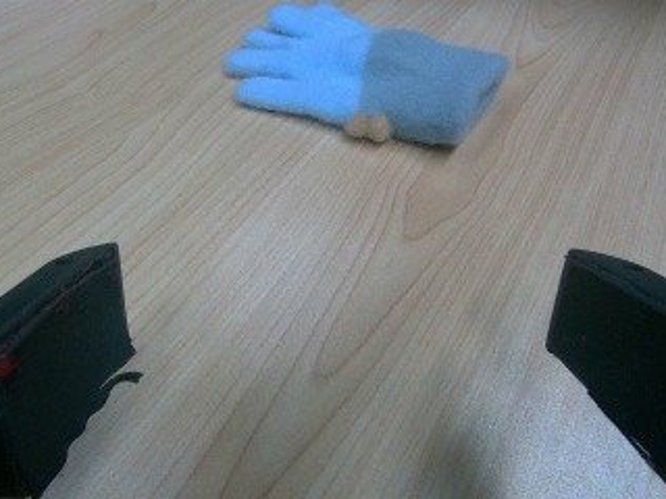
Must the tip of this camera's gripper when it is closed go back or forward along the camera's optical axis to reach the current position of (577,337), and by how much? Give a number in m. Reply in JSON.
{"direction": "back", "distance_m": 0.022}

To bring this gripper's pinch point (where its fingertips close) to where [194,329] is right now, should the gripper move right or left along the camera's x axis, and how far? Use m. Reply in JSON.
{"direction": "left", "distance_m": 0.042}

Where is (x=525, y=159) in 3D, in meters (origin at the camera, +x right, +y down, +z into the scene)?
(0.075, -0.036, 0.184)

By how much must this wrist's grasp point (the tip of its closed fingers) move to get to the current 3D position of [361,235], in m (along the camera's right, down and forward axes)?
(0.009, -0.011, 0.045)

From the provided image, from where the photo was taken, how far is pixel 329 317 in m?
0.14

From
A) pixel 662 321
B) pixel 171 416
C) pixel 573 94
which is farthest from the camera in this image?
pixel 573 94

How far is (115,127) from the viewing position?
0.20 m

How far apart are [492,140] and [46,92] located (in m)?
0.21

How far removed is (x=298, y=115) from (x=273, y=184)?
1.81 inches

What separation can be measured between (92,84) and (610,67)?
0.26m

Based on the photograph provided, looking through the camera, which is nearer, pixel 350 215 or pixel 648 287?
pixel 648 287

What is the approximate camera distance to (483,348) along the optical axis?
132 millimetres

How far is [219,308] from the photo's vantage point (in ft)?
0.45

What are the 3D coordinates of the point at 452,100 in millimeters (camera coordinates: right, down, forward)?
(45, -57, 177)

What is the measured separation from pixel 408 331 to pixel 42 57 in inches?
9.83

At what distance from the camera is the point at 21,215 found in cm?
16.1

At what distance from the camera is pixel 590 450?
4.53 inches

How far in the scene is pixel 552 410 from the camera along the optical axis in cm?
12.1

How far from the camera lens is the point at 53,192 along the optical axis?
16.9 centimetres

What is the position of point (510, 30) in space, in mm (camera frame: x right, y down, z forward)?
(96, -119, 252)

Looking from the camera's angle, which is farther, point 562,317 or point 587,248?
point 587,248

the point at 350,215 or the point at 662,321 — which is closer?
the point at 662,321

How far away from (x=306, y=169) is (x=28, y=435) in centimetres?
13.6

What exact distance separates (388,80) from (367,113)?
19 millimetres

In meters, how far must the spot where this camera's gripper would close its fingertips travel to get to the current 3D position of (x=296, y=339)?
0.03

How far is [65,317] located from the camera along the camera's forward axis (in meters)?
0.07

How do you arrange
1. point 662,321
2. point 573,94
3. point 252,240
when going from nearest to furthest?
point 662,321 → point 252,240 → point 573,94
